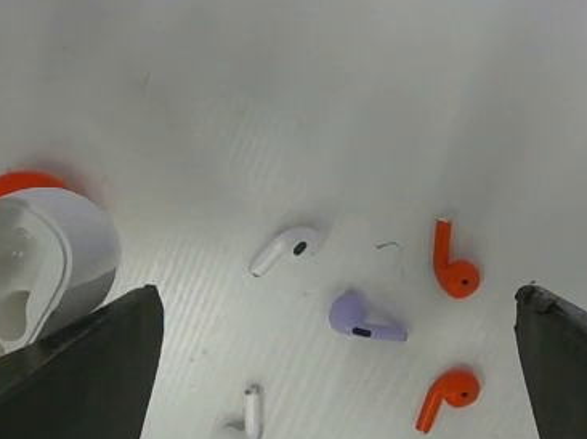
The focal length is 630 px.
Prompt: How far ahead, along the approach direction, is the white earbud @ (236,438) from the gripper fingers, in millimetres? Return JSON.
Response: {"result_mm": 16}

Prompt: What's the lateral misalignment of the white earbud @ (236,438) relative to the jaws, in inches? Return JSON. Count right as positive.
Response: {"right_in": -1.7}

